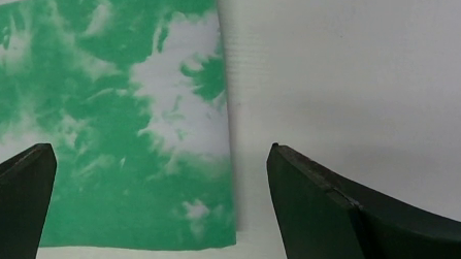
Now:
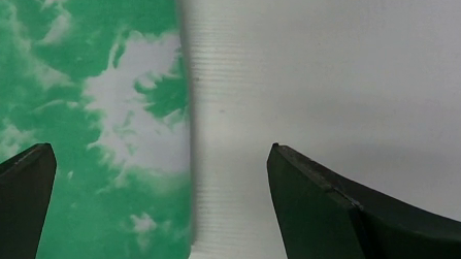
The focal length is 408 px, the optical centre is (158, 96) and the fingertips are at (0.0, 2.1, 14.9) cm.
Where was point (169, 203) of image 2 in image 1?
[221, 188]
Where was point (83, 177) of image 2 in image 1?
[134, 164]
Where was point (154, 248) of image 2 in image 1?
[207, 234]
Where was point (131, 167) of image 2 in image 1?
[181, 153]
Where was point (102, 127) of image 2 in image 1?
[151, 113]
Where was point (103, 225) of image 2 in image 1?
[156, 212]
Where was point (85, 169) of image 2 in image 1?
[136, 156]
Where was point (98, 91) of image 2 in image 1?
[145, 77]
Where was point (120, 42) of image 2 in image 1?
[162, 26]
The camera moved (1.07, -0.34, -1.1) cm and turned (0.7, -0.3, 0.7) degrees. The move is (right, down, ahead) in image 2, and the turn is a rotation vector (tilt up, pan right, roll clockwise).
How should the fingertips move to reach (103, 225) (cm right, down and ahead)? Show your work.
In image 1: (156, 212)
Lens distortion: too large to triangulate
Estimated depth ≈ 28.5 cm
Right of the camera = (x − centre x) × depth / focal length = (103 − 158) × 28.5 / 408 = -3.8 cm
Down from the camera = (y − centre y) × depth / focal length = (225 − 96) × 28.5 / 408 = 9.0 cm
From the fingertips = (right, down, depth) − fingertips = (-3.8, 9.0, 28.5) − (0.0, 2.1, 14.9) = (-3.8, 6.9, 13.6) cm
Between the fingers? no
